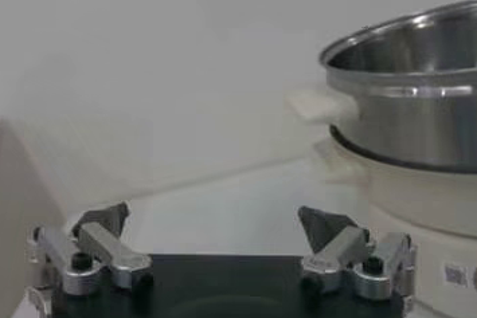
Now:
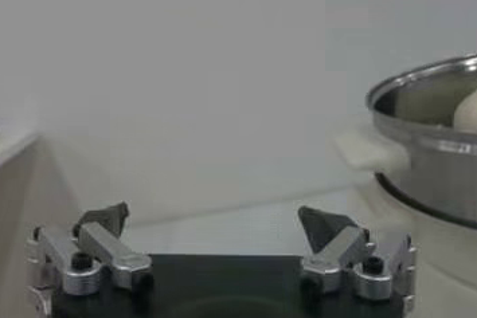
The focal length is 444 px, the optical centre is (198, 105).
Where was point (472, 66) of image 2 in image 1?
[420, 23]
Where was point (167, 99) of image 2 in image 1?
[129, 76]
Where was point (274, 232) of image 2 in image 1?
[242, 200]
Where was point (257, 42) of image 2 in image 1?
[216, 13]
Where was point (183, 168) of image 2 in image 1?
[150, 144]
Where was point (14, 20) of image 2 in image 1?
out of view
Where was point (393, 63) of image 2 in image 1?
[350, 28]
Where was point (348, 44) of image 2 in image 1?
[306, 11]
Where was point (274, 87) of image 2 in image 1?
[236, 58]
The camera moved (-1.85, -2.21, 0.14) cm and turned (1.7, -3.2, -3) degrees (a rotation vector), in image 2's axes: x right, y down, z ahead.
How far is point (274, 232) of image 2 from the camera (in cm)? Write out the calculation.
Match in image 1: (242, 200)
Lens distortion: small
Corrected for the turn = (242, 200) rotated by (-1.7, 3.2, 3) degrees = (262, 217)
Disparity in y = 217 - 232 = -15 px
Pixels from centre = 217 - 105 = 112 px
Depth = (focal length * move down - pixels from centre * move ahead) / disparity = (444 * (-2.21) - 112 * 0.14) / (-15) = (-981.24 - 15.68) / (-15) = -996.92 / (-15) = 66.5 cm
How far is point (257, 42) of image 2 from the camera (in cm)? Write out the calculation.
Match in image 1: (216, 13)
Lens distortion: small
Corrected for the turn = (216, 13) rotated by (-1.7, 3.2, 3) degrees = (245, 28)
Disparity in y = 28 - 42 = -14 px
Pixels from centre = 28 - 105 = -77 px
Depth = (focal length * move down - pixels from centre * move ahead) / disparity = (444 * (-2.21) - (-77) * 0.14) / (-14) = (-981.24 - (-10.78)) / (-14) = -970.46 / (-14) = 69.3 cm
